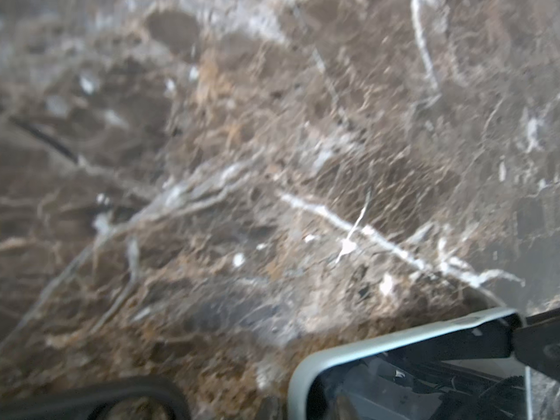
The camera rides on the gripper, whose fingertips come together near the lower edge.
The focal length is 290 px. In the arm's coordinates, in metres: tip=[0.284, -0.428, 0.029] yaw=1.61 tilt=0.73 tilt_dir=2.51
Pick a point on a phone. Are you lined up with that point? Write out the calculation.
Phone: at (435, 382)
Going straight down, the gripper lands at: (296, 409)
Gap right in the picture ≈ 0.072 m
Gap up in the picture ≈ -0.005 m (measured in the arm's xy plane; from this camera angle, the point appears above the landing spot)
Picture right, in the arm's axes = (cos(yaw), sin(yaw)) = (cos(1.61), sin(1.61)) = (-0.039, 0.999)
Picture up, in the arm's axes = (-sin(yaw), cos(yaw)) = (-0.999, -0.039)
Move = gap right × picture right + gap up × picture up = 0.072 × (-0.039, 0.999) + (-0.005) × (-0.999, -0.039) = (0.002, 0.072) m
Target = tip + move = (0.284, -0.428) + (0.002, 0.072) = (0.286, -0.356) m
Distance to move = √(0.002² + 0.072²) = 0.072 m
Lined up (within 0.02 m)? 0.072 ≥ 0.02, so no
